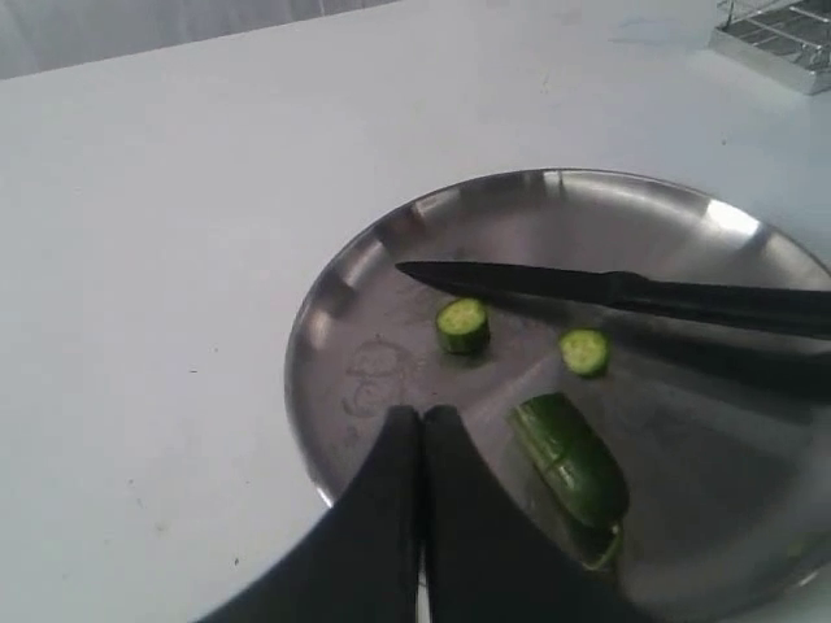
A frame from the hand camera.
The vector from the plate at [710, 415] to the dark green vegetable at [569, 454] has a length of 0.067 metres.
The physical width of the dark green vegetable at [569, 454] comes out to 0.025 metres.
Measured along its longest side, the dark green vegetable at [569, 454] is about 0.055 metres.
